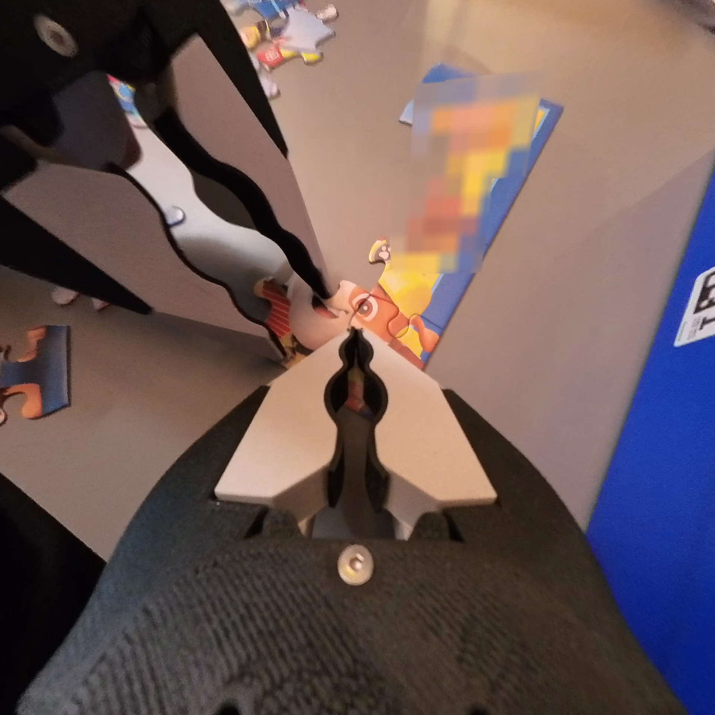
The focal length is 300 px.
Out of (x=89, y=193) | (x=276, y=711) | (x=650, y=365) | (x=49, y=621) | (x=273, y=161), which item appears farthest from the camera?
(x=49, y=621)

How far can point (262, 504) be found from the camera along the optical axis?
63 millimetres

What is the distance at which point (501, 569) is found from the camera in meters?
0.049

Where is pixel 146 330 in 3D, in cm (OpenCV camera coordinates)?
(-11.6, -1.5, 16.5)

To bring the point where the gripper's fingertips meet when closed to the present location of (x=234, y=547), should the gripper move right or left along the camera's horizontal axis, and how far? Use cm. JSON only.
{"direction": "left", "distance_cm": 2.1}

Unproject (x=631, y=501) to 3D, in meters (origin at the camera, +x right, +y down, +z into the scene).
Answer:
(0.105, 0.055, 0.115)

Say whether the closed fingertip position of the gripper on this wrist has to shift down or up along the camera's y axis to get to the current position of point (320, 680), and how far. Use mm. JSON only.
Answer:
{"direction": "down", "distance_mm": 56}

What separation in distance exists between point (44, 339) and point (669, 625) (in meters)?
0.283

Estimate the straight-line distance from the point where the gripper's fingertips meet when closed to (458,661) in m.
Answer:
0.126

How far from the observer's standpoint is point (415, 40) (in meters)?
0.214

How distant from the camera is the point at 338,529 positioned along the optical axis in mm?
137

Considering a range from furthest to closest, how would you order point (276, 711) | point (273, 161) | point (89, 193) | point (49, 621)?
1. point (49, 621)
2. point (273, 161)
3. point (89, 193)
4. point (276, 711)

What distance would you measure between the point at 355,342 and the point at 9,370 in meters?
0.189

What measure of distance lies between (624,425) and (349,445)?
129 mm

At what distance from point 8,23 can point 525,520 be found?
0.149 metres

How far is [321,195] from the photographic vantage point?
184 mm

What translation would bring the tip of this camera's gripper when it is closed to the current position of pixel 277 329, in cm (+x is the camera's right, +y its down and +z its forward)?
(-4.3, -0.1, 0.9)

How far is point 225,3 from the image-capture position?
0.231 m

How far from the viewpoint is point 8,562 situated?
0.520 feet

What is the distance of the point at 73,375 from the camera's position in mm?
160

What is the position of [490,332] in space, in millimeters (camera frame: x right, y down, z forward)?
(70, -13, 158)

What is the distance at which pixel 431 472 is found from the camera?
0.069 metres

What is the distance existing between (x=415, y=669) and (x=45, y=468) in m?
0.196

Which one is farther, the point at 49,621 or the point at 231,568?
the point at 49,621

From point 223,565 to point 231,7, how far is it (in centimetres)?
35.9

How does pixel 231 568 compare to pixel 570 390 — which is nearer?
pixel 231 568

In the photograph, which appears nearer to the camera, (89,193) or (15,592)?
(89,193)
